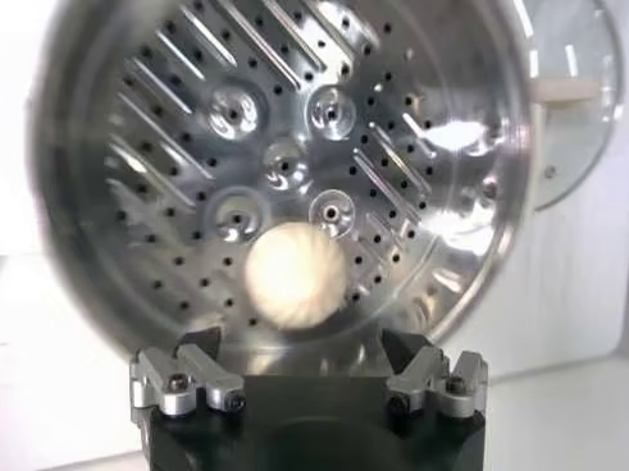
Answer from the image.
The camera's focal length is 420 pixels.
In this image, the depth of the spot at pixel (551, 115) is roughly 58.4 cm.
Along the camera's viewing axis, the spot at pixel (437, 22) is 30.3 cm out.
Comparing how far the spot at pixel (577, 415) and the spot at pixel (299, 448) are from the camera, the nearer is the spot at pixel (299, 448).
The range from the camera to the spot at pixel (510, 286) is 61.7 cm.
